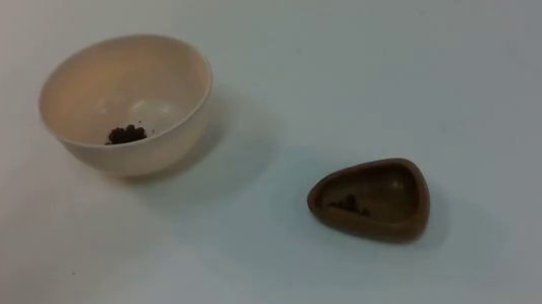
1. In this picture, how far from the camera is the bowl seen at column 148, row 82? Use mm. Answer in JSON.
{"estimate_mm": 584}
2. Judging by the image, how wide do you think the bowl seen at column 148, row 82 is? Use mm. Answer in JSON.
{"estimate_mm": 138}
